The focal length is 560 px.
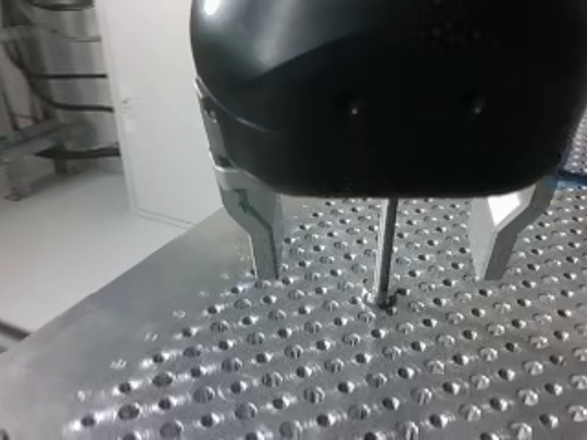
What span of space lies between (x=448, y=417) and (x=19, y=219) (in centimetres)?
183.3

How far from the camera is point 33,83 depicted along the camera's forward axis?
1923mm

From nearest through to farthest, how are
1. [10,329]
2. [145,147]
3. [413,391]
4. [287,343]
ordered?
[413,391] → [287,343] → [10,329] → [145,147]

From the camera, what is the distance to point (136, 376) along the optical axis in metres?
0.241

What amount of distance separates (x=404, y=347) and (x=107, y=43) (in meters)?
1.516

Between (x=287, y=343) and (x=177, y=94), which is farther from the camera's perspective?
(x=177, y=94)

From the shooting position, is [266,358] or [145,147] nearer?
[266,358]

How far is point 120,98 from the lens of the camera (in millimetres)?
1636

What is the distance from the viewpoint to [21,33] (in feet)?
5.949

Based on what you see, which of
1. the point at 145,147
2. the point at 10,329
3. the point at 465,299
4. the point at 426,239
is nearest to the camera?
the point at 465,299

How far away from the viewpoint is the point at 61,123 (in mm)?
2005

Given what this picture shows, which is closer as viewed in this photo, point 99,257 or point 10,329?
point 10,329

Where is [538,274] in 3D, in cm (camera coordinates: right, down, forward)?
(14.1, 3.1, 31.2)

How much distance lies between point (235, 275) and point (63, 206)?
1736 mm

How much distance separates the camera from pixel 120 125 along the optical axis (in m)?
1.684

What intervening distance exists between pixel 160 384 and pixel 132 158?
1.569m

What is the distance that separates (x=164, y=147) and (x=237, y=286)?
4.650 feet

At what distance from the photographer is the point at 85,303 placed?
28.7cm

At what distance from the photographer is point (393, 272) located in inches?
12.40

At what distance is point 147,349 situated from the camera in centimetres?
25.6

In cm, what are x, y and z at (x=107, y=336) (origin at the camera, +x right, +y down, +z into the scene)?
(-8.5, 5.4, 26.4)

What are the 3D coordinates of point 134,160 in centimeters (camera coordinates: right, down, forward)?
(-47.4, -17.8, 172.4)

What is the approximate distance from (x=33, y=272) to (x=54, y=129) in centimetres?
62.3
